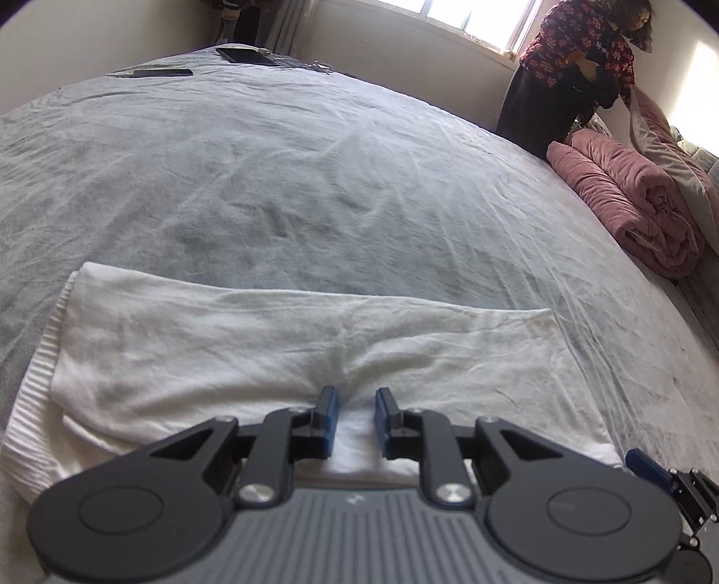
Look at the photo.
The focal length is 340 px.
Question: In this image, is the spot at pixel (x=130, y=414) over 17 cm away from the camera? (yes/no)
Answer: No.

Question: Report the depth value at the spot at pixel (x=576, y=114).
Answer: 104.9 cm.

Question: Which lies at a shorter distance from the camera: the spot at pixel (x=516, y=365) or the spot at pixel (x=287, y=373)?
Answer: The spot at pixel (x=287, y=373).

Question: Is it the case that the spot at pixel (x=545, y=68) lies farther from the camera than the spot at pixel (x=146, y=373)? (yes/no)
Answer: Yes.

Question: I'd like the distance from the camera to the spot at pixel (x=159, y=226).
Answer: 21.3 cm.

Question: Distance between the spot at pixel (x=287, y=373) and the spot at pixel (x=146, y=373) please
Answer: 6.7 cm.

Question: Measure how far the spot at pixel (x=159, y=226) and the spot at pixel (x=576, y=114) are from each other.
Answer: 163.9 cm.

